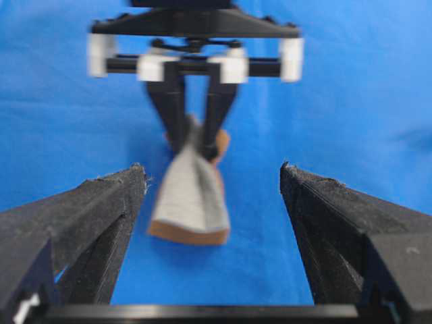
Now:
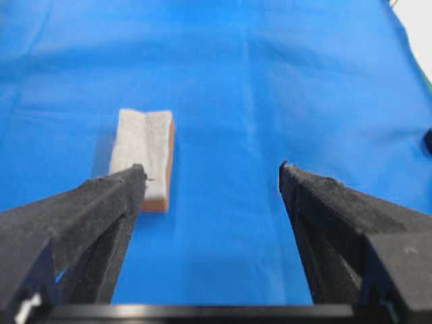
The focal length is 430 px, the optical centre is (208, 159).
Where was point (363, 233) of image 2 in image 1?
on the gripper
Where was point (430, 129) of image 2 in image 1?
out of view
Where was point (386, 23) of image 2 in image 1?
out of view
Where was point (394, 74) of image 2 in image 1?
out of view
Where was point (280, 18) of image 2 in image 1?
out of view
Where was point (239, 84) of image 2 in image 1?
hidden
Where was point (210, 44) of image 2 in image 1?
hidden
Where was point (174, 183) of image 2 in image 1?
hidden
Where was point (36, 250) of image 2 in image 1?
on the gripper
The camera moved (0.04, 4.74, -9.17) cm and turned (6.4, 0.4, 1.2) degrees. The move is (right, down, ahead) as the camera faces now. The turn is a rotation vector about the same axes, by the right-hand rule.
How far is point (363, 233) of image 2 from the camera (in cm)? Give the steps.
In image 1: it moves with the camera, so can't triangulate
Depth ≈ 9.4 cm
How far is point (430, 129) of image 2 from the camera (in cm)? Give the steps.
In image 1: out of view, so can't triangulate
Depth ≈ 48.3 cm
